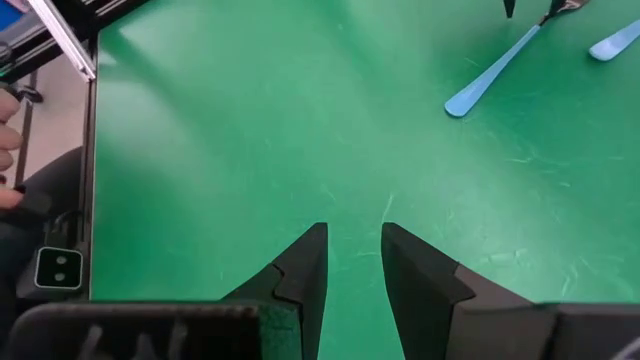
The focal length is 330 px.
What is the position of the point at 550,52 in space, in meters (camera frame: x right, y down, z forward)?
(0.197, -0.114, 0.282)

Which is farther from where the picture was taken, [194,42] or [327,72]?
[194,42]

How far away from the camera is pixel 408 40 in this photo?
0.337 m

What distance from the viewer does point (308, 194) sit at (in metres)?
0.309

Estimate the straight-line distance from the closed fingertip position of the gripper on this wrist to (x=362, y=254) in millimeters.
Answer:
169

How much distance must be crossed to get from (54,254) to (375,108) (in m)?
0.372

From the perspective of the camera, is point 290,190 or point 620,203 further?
point 290,190

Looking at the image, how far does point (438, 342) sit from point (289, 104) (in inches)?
12.66

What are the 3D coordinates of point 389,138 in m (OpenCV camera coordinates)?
(0.059, -0.041, 0.302)

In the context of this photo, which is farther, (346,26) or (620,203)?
(346,26)

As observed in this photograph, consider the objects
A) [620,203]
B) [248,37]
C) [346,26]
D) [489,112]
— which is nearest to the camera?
[620,203]

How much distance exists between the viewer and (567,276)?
0.220 m

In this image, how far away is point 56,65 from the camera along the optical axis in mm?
575

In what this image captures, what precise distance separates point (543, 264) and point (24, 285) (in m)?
0.468

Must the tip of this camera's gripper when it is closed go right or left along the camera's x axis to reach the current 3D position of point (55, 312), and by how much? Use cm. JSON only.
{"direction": "left", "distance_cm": 4.0}

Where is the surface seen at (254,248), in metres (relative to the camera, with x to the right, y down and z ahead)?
(-0.068, 0.063, 0.308)

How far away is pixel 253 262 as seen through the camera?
0.303 m

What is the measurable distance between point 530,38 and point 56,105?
667 millimetres

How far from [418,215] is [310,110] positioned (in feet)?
0.520

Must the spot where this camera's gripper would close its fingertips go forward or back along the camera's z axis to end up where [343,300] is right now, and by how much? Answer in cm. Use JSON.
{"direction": "forward", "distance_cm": 15.4}

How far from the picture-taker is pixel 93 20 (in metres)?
0.549

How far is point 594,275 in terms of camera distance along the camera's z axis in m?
0.215

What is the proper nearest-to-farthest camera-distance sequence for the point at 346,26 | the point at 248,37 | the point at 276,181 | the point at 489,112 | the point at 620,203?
the point at 620,203 < the point at 489,112 < the point at 276,181 < the point at 346,26 < the point at 248,37

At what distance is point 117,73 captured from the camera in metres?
0.498

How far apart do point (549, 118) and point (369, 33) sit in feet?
0.654

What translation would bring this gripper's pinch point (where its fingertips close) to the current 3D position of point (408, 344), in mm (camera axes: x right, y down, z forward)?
(10, 22, -28)

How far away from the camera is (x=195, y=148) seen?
1.253 ft
